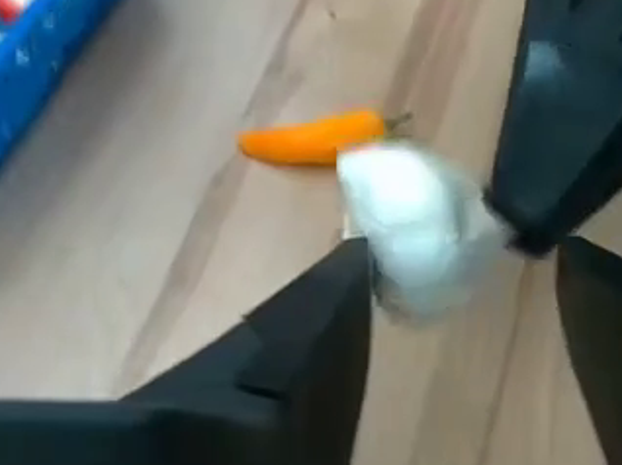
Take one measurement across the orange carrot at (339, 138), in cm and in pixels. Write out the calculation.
Real span ≈ 5.4 cm
Edges: (249, 156), (393, 128)
Span in pixels = √((393 - 249)² + (156 - 128)²) = 147 px
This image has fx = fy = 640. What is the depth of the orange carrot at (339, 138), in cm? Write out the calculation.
Distance from the camera = focal length × real span / span in pixels = 640 × 5.4 / 147 = 23.5 cm
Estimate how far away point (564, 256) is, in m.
0.102
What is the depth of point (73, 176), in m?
0.211
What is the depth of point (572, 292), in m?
0.098
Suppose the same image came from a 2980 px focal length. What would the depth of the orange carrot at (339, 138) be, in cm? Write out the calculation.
Distance from the camera = focal length × real span / span in pixels = 2980 × 5.4 / 147 = 109.5 cm
